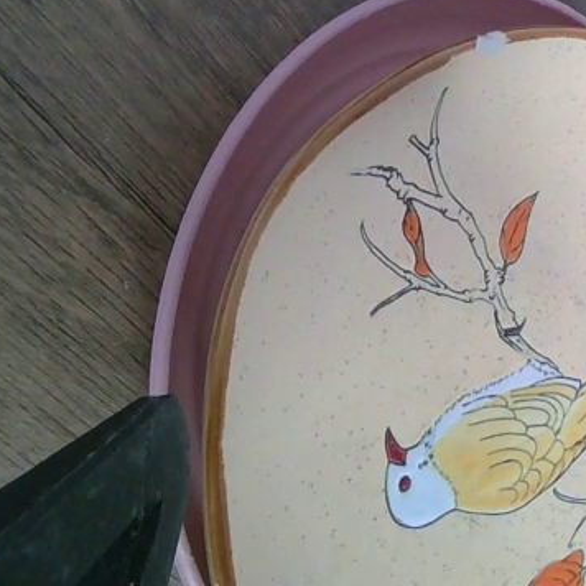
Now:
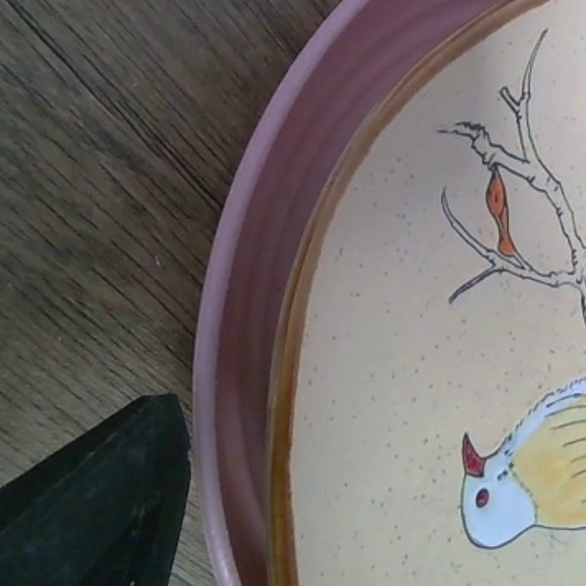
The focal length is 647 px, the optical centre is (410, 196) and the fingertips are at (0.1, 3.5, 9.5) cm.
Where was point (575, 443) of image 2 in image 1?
[491, 438]
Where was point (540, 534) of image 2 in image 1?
[460, 517]
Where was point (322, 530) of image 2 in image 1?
[255, 501]
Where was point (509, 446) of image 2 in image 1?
[429, 439]
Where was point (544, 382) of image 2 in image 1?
[460, 384]
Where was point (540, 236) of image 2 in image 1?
[454, 259]
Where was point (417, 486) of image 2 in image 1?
[344, 471]
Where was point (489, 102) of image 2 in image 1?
[400, 148]
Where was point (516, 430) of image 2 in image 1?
[434, 425]
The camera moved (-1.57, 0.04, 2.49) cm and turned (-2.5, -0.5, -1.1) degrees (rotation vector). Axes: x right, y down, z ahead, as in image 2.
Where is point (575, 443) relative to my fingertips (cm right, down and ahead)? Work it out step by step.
Match in image 1: (491, 438)
Lens distortion: small
With the camera's turn undone = (491, 438) rotated by (2.5, 0.5, 1.1) degrees = (491, 408)
Parallax in x = 491 − 575 = -84 px
Pixels from centre = 491 − 410 = 81 px
Depth = (focal length × move right − pixels from centre × move ahead) / parallax = (647 × (-1.57) − 81 × 2.49) / (-84) = (-1015.79 − 201.69) / (-84) = -1217.48 / (-84) = 14.5 cm
Right of the camera = (x − centre x) × depth / focal length = (575 − 410) × 14.5 / 647 = 3.7 cm
Down from the camera = (y − centre y) × depth / focal length = (443 − 196) × 14.5 / 647 = 5.5 cm
Offset = (right, down, depth) − fingertips = (3.7, 5.5, 14.5) − (0.1, 3.5, 9.5) = (3.6, 2.0, 5.0) cm
Is that point where the fingertips would close? no
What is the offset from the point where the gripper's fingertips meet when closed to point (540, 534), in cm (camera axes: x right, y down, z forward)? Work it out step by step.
Match in image 1: (460, 517)
Lens distortion: small
With the camera's turn undone = (460, 517) rotated by (2.5, 0.5, 1.1) degrees = (459, 484)
Parallax in x = 459 − 540 = -81 px
Pixels from centre = 459 − 410 = 49 px
Depth = (focal length × move right − pixels from centre × move ahead) / parallax = (647 × (-1.57) − 49 × 2.49) / (-81) = (-1015.79 − 122.01) / (-81) = -1137.8 / (-81) = 14.0 cm
Right of the camera = (x − centre x) × depth / focal length = (540 − 410) × 14.0 / 647 = 2.8 cm
Down from the camera = (y − centre y) × depth / focal length = (534 − 196) × 14.0 / 647 = 7.3 cm
Offset = (right, down, depth) − fingertips = (2.8, 7.3, 14.0) − (0.1, 3.5, 9.5) = (2.7, 3.8, 4.5) cm
Is that point where the fingertips would close? no
